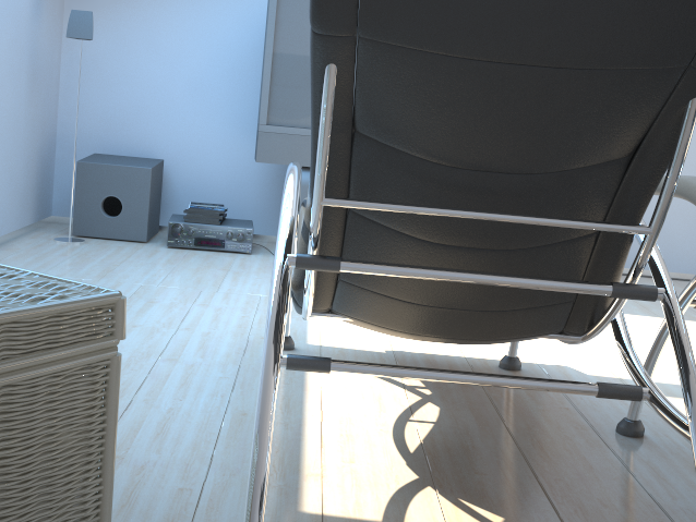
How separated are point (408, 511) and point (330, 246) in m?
0.57

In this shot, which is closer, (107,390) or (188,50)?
(107,390)

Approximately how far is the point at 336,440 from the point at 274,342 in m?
0.72

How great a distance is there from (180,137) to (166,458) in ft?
11.8

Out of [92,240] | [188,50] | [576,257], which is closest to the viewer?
[576,257]

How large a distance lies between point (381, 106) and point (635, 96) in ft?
1.45

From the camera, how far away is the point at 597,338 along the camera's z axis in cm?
389

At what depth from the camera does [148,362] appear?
2905 millimetres

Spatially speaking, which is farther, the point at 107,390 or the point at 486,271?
the point at 486,271

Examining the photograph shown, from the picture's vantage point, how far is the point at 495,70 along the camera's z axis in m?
1.64

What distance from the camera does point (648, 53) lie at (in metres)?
1.61

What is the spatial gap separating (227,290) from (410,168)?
238cm

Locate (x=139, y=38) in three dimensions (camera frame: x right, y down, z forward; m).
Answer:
(-1.19, -1.27, 5.43)

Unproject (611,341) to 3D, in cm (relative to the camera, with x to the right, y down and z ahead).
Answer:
(103, 32, 386)

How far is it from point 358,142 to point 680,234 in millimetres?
4319

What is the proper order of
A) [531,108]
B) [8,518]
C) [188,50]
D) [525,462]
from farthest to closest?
[188,50] > [525,462] > [531,108] > [8,518]

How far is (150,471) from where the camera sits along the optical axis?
2.08 m

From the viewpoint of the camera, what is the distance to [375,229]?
6.45 feet

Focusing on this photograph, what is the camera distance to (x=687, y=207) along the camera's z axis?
5680 millimetres

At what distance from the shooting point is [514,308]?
2.10 meters

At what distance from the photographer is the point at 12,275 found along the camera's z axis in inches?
57.5

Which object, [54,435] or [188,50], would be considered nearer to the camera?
[54,435]

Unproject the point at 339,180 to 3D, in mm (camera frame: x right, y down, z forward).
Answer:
(-16, -159, 1898)
